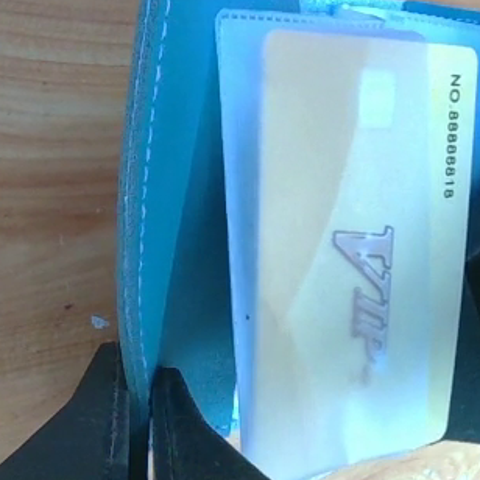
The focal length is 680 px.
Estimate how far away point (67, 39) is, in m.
0.137
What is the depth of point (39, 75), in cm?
13.6
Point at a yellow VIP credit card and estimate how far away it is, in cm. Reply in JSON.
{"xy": [365, 162], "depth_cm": 12.3}
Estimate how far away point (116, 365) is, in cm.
14.1
